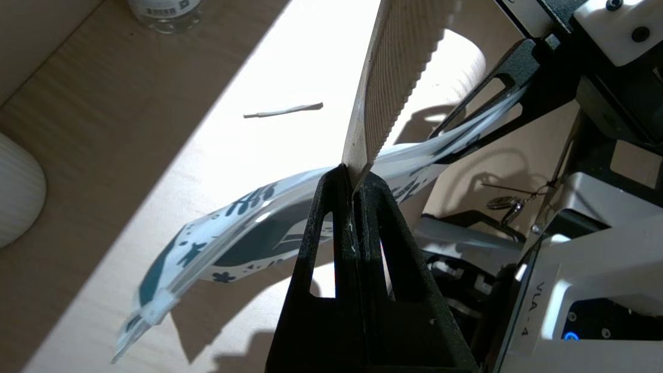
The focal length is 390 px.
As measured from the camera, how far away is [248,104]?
13.57 inches

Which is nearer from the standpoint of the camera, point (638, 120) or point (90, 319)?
point (638, 120)

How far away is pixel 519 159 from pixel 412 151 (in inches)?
42.71

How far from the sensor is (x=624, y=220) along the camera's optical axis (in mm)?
450

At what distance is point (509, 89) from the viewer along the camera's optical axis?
7.42 inches

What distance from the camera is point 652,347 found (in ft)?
0.816

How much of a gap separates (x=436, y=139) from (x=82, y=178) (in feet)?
0.909

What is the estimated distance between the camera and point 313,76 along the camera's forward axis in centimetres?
36.3

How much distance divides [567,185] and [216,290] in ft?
1.374

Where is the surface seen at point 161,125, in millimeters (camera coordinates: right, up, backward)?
(-146, 53, -328)

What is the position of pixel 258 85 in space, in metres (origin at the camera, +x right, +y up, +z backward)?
(-0.067, 0.092, -0.352)

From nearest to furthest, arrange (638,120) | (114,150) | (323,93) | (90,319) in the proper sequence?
(638,120), (90,319), (114,150), (323,93)

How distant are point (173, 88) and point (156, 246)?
5.61 inches

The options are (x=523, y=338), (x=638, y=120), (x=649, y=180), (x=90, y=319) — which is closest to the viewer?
(x=638, y=120)

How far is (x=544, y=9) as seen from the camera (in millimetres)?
175

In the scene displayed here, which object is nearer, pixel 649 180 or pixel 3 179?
pixel 3 179

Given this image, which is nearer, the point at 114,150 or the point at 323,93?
the point at 114,150

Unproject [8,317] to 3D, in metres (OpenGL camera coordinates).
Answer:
(-0.232, -0.094, -0.264)

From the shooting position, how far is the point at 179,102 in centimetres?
33.7

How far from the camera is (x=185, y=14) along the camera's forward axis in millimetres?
341

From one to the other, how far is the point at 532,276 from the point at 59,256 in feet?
1.526

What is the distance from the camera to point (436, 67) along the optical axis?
0.384 metres

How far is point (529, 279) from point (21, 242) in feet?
1.626
